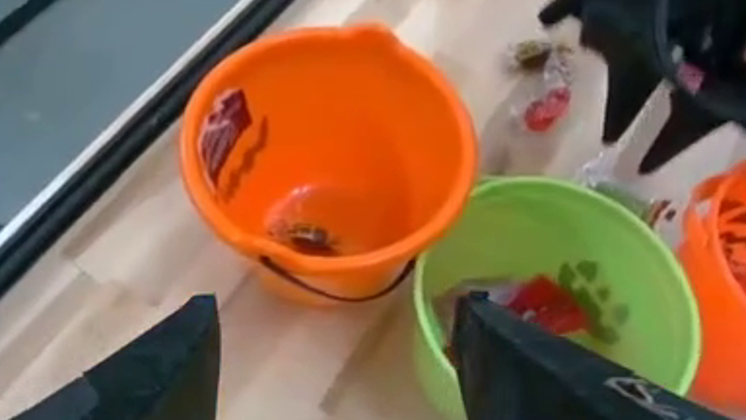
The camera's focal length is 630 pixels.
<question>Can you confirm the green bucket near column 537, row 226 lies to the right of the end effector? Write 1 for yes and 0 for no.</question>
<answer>1</answer>
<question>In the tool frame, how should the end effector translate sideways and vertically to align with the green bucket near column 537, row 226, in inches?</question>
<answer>right: 5.9; down: 3.5</answer>
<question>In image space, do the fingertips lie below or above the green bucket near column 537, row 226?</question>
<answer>below</answer>
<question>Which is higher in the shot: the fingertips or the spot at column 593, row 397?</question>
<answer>the fingertips</answer>
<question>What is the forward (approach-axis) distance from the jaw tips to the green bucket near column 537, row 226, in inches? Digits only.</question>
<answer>10.7</answer>
